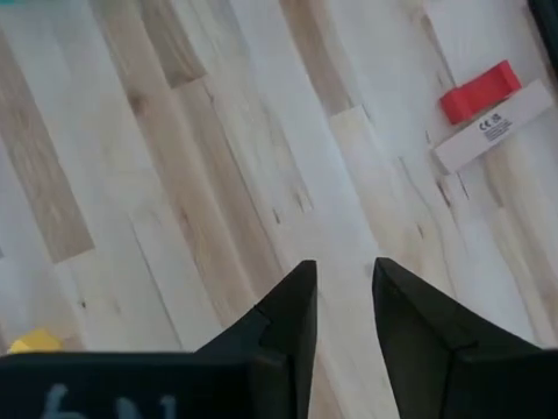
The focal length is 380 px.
distance camera the pale wood bar located at (493, 126)
[cm] No need to be exact.
Answer: 35
distance camera the red block located at (478, 90)
[cm] No need to be exact.
Answer: 35
distance camera the surface at (286, 71)
[cm] No need to be exact.
Answer: 37
distance camera the surface at (21, 343)
[cm] No need to be exact.
Answer: 37
distance camera the surface at (188, 65)
[cm] No need to be exact.
Answer: 38
distance camera the surface at (293, 313)
[cm] No need to be exact.
Answer: 7
What distance is the surface at (87, 247) from the camera at? [cm] No need to be exact.
Answer: 39
